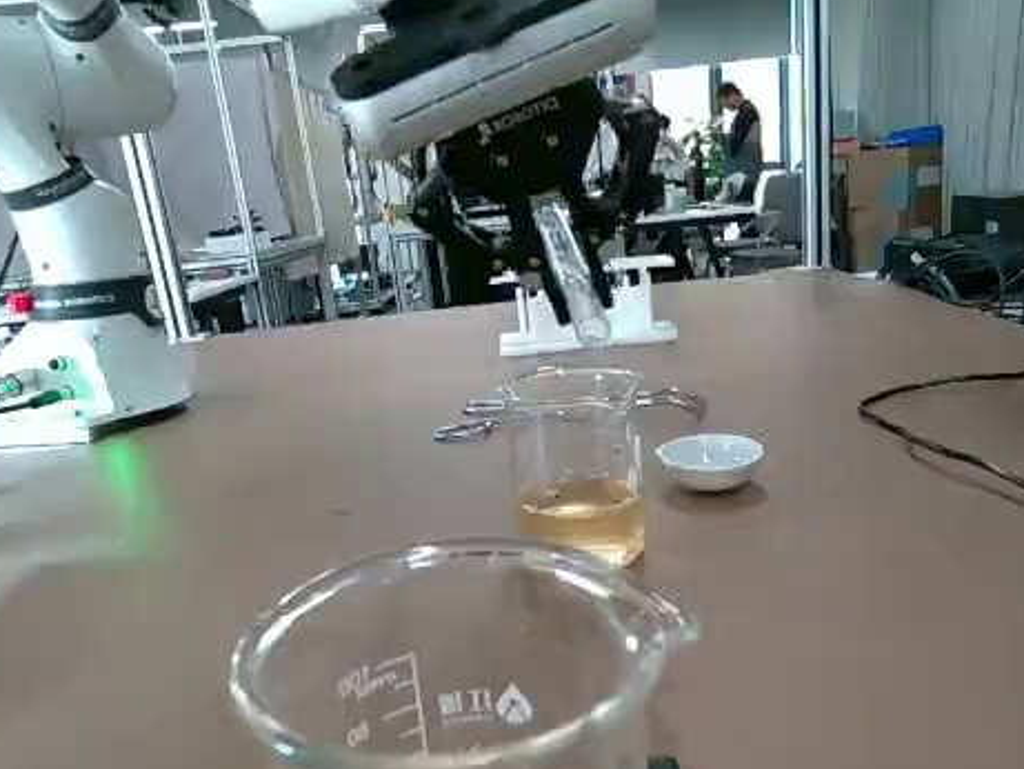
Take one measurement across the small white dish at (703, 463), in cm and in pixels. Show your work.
Real span ~ 6.0 cm
Edges: (663, 463), (758, 463)
Span in pixels = 758 - 663 = 95 px
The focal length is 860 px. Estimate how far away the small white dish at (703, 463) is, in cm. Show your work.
Distance = focal length * real span / span in pixels = 860 * 6.0 / 95 = 54.3 cm
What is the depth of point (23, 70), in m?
0.74
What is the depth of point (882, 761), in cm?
29.9
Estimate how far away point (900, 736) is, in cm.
31.0
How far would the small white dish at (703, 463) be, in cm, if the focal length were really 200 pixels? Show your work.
Distance = focal length * real span / span in pixels = 200 * 6.0 / 95 = 12.6 cm
